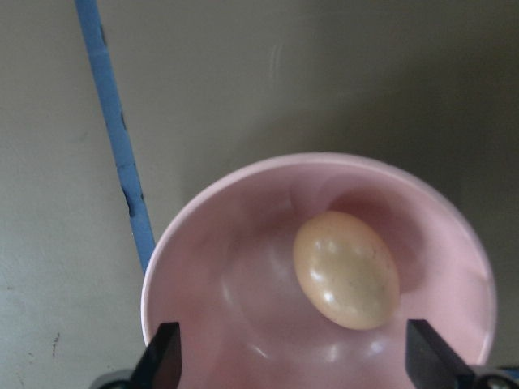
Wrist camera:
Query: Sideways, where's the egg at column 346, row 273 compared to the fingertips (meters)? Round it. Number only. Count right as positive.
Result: 0.02
